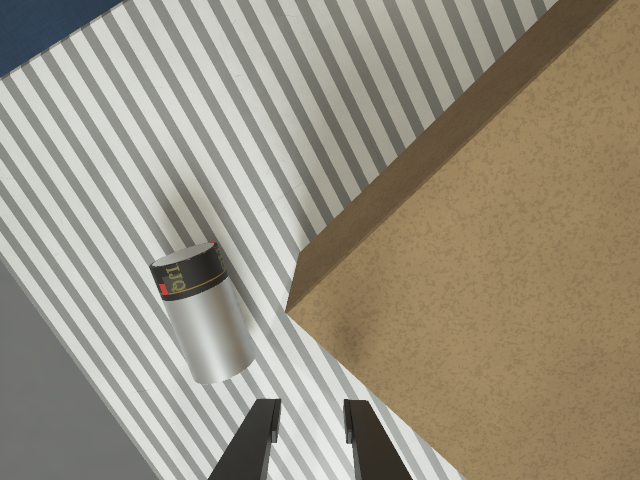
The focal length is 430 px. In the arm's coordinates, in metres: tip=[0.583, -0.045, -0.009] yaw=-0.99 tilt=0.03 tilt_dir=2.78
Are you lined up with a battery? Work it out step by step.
Battery: at (204, 312)
Going straight down, the gripper lands at: (318, 304)
Gap right in the picture ~ -0.051 m
Gap up in the picture ~ 0.007 m
Picture right, in the arm's axes = (cos(yaw), sin(yaw)) = (cos(-0.99), sin(-0.99)) = (0.549, -0.836)
Picture up, in the arm's axes = (-sin(yaw), cos(yaw)) = (0.836, 0.549)
Move = gap right * picture right + gap up * picture up = -0.051 * (0.549, -0.836) + 0.007 * (0.836, 0.549) = (-0.022, 0.046) m
Target = tip + move = (0.583, -0.045) + (-0.022, 0.046) = (0.561, 0.001) m
Length of the move = sqrt((-0.022)**2 + 0.046**2) = 0.051 m
Lined up (within 0.02 m)? 0.051 >= 0.02, so no
